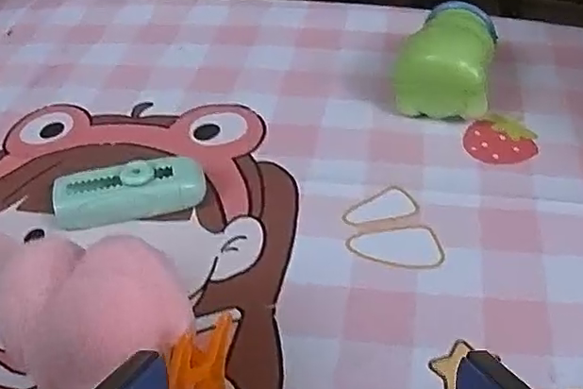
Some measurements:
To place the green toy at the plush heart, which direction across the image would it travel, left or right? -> left
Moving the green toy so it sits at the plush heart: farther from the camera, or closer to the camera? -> closer
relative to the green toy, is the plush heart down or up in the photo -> down
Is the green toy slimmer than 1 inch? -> No.
